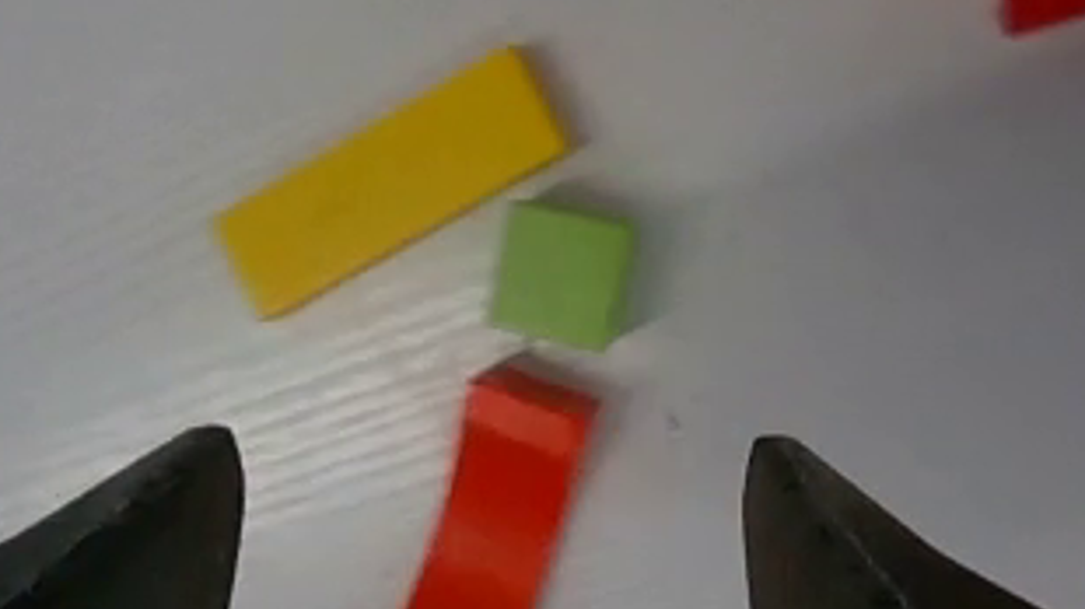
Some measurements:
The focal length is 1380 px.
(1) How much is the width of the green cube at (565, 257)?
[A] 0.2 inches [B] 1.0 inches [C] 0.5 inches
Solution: B
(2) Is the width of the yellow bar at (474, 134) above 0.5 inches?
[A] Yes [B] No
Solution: A
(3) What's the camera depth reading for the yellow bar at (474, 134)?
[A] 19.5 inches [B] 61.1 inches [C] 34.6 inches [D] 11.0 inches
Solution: D
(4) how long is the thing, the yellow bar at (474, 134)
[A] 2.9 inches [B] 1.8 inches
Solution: A
